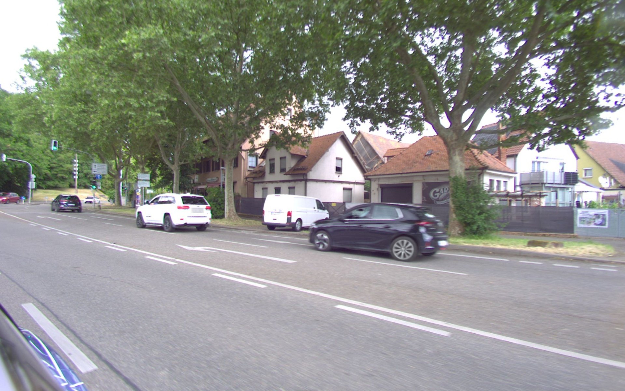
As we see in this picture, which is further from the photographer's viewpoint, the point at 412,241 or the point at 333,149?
the point at 333,149

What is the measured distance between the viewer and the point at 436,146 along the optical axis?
2620 cm

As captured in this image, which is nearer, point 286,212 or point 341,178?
point 286,212

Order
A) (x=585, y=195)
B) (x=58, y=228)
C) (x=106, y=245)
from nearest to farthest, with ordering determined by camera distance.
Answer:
1. (x=106, y=245)
2. (x=58, y=228)
3. (x=585, y=195)

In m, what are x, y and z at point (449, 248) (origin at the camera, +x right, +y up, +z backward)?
(3.17, -1.18, -7.29)

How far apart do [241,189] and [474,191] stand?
77.1 feet

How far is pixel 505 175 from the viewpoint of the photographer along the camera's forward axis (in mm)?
23151

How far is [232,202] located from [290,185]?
651cm

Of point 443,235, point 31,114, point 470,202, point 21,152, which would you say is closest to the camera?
point 443,235

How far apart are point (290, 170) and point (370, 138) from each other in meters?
16.3

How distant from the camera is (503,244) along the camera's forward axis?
1092 cm

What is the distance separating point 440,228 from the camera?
24.4 feet

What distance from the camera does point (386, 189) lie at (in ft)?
90.4

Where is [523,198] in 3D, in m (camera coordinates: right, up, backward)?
(14.09, -0.28, -21.18)

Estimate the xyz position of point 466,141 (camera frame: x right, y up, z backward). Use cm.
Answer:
(670, 215, -1369)

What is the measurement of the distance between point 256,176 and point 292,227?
1480cm

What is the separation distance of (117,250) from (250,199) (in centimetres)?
2028

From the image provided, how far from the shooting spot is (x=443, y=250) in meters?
7.27

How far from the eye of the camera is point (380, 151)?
38734 millimetres

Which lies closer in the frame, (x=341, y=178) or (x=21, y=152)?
(x=341, y=178)

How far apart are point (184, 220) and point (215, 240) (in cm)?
289

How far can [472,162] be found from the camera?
46.1 feet

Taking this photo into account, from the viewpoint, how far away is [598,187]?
3607 cm
